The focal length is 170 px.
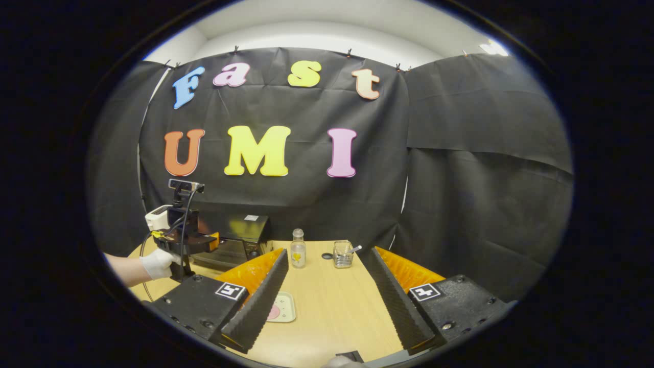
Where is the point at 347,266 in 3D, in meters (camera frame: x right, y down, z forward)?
(0.083, 0.360, 0.597)

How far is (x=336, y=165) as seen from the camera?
851 millimetres

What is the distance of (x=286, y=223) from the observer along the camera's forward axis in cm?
84.8

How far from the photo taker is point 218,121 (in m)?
0.674

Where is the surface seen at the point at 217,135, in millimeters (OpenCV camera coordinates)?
(-583, -320, 686)

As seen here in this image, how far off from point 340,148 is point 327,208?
0.369 metres

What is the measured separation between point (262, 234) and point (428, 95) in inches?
47.06

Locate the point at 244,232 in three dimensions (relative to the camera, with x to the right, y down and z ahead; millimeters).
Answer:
(-277, 168, 484)

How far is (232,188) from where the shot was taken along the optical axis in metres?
0.764

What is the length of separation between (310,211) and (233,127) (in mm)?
679

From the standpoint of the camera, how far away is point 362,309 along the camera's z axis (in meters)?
0.365

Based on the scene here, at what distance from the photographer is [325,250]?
0.739 m

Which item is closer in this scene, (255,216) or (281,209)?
(255,216)

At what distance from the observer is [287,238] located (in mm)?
861

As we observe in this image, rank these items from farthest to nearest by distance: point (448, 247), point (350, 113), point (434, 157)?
1. point (350, 113)
2. point (434, 157)
3. point (448, 247)

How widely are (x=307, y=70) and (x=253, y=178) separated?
0.822 meters

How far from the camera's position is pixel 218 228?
47.4 centimetres

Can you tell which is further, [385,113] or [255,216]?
[385,113]

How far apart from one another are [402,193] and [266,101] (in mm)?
1021

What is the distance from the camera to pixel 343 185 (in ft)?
2.884

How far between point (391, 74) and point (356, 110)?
54.3 centimetres

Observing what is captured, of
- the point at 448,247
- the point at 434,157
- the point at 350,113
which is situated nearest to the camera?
the point at 448,247

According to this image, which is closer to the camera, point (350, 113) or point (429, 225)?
point (429, 225)
